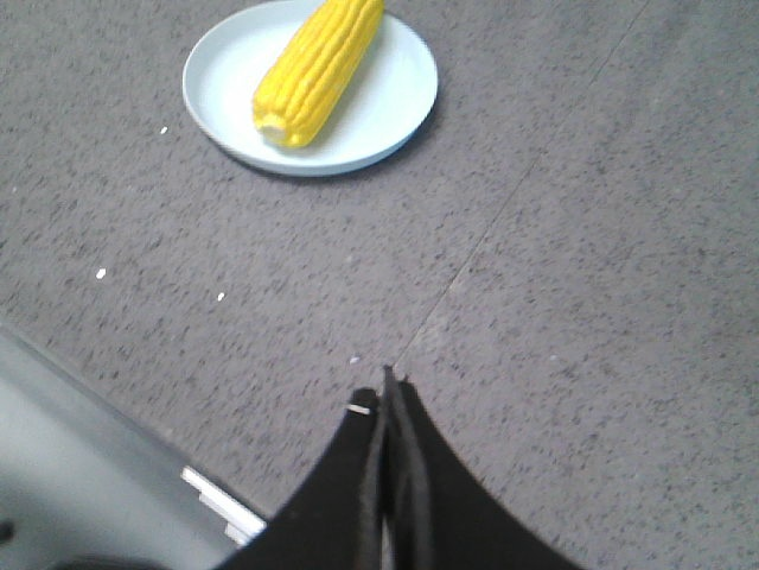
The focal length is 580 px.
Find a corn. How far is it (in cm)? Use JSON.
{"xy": [297, 97], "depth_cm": 37.8}
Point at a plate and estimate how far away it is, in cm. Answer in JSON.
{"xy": [388, 97], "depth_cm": 44.7}
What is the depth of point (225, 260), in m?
0.361
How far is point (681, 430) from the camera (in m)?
0.315
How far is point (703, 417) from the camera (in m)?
0.320
